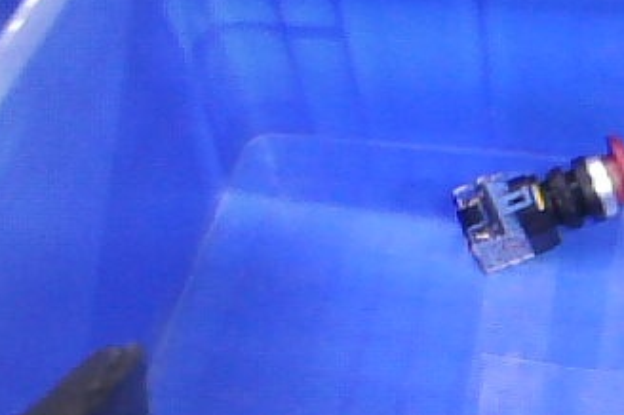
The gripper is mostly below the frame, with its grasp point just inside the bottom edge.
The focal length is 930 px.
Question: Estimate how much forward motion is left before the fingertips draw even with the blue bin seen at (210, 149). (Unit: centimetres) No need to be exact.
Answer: 33 centimetres

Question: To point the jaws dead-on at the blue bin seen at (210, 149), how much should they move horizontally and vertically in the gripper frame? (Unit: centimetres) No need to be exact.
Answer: 9 centimetres left, then 9 centimetres down

